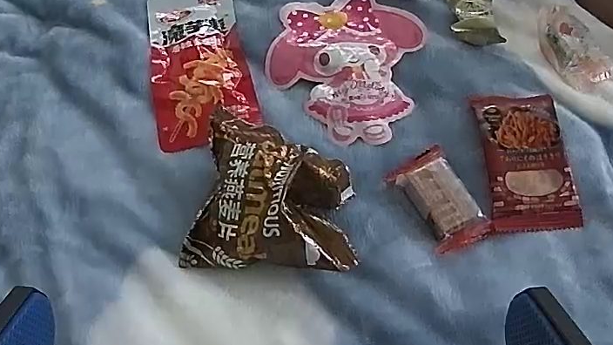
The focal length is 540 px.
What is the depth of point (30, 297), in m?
0.102
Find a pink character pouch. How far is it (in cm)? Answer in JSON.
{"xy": [339, 63], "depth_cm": 32.9}
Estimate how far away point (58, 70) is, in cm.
35.4
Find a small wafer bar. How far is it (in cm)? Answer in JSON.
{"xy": [439, 199], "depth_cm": 26.8}
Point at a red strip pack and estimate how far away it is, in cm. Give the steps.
Location: (194, 71)
Edges: (149, 77), (245, 60)
Apparent size = sqrt((245 - 149)**2 + (77 - 60)**2) = 97 px
Real size ~ 6.3 cm
Distance from the camera = focal length * real size / apparent size = 540 * 6.3 / 97 = 35.1 cm
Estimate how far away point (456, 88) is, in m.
0.316
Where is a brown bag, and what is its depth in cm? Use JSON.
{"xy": [269, 199], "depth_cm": 25.5}
